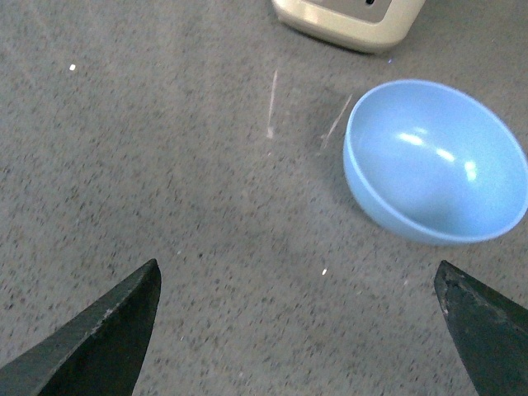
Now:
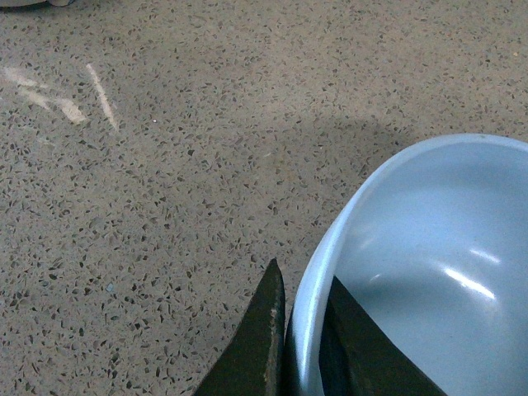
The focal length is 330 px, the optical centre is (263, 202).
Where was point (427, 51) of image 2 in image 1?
out of view
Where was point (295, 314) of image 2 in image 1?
moved
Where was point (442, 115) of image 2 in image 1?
out of view
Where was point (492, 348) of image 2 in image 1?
out of view
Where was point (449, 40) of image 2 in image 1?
out of view
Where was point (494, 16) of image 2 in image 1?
out of view
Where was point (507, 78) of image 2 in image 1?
out of view
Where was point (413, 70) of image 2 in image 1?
out of view
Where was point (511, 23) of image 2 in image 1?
out of view
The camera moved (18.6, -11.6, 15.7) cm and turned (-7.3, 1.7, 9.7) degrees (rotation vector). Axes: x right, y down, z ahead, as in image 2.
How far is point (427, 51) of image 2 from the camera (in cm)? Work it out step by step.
Match in image 1: out of view, so can't triangulate
Depth by eye ~ 18.4 cm
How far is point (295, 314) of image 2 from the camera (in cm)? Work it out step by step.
Match in image 1: it moved, so can't triangulate
Depth by eye ~ 7.7 cm
